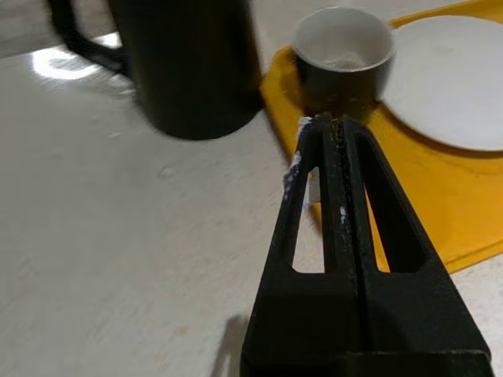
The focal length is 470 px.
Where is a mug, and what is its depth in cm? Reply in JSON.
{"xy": [344, 47], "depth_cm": 45.6}
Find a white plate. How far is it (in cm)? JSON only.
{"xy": [480, 92], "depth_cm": 48.9}
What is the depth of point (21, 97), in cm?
50.9
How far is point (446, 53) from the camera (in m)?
0.53
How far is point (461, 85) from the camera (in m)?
0.49
